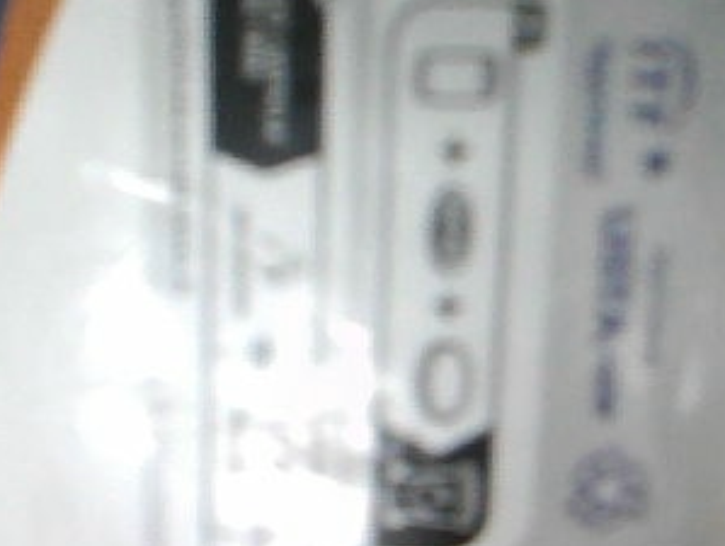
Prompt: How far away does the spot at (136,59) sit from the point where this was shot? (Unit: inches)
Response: 2.5

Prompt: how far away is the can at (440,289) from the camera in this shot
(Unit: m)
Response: 0.063

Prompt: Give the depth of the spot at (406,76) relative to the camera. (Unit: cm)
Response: 6.1

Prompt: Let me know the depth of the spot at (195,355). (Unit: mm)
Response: 66

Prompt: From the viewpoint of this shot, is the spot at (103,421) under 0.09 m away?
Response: yes

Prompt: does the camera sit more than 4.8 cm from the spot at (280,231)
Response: yes

